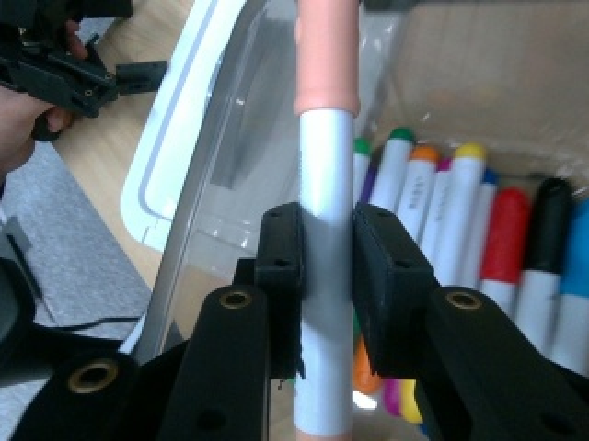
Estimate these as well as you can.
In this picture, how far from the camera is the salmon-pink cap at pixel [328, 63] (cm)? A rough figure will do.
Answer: Around 10 centimetres.
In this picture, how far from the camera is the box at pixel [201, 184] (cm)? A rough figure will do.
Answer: Around 14 centimetres.
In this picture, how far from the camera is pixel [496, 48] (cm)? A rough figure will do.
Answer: Around 16 centimetres.
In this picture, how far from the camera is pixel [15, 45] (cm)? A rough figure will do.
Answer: Around 27 centimetres.
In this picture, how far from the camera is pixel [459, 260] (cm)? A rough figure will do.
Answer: Around 19 centimetres.
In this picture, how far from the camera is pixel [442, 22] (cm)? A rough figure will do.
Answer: Around 15 centimetres.
